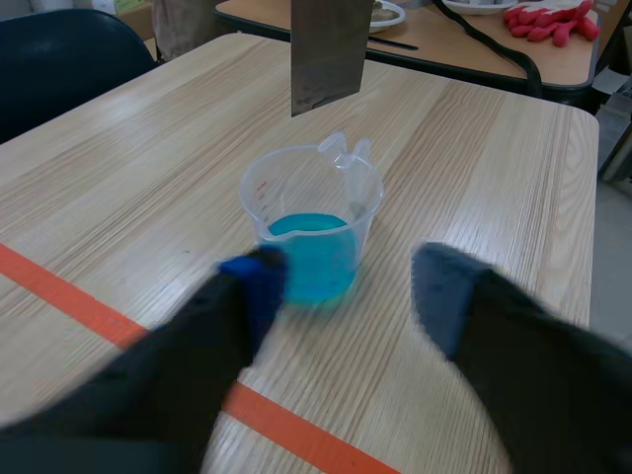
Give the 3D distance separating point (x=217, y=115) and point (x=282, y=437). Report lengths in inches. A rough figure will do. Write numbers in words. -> Sixteen inches.
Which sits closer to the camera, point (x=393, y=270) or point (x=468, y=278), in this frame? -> Point (x=468, y=278).
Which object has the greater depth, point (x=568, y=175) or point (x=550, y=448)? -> Point (x=568, y=175).
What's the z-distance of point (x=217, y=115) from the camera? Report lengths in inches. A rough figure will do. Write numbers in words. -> Nineteen inches.
